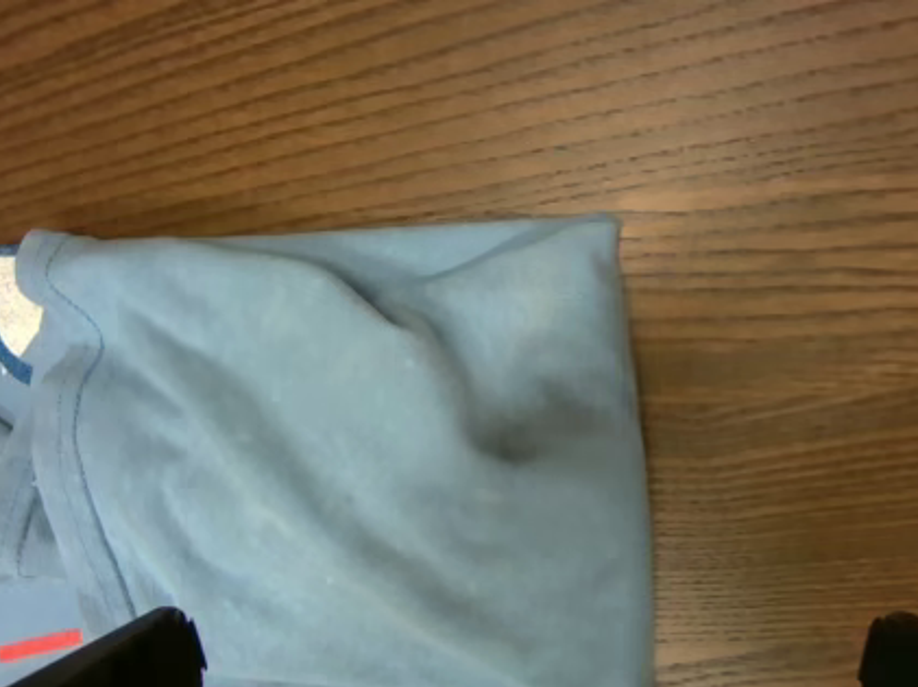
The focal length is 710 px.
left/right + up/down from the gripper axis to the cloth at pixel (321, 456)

left: 7.8 cm and down: 6.0 cm

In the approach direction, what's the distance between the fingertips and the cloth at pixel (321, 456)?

15.5 cm

